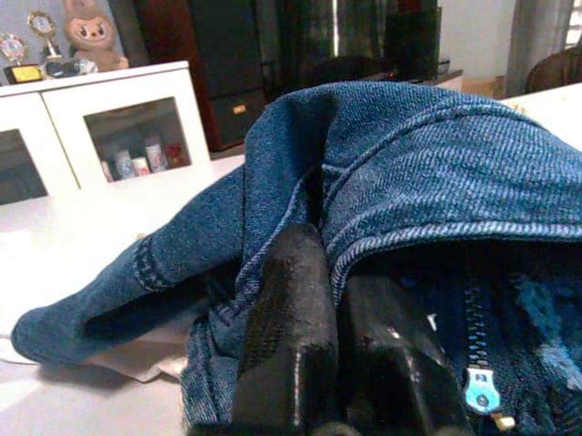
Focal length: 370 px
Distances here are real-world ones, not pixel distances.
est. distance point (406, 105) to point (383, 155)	0.6 in.
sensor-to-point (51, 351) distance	7.8 in.
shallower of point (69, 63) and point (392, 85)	Point (392, 85).
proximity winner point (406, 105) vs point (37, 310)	Point (406, 105).
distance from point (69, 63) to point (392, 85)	39.9 in.
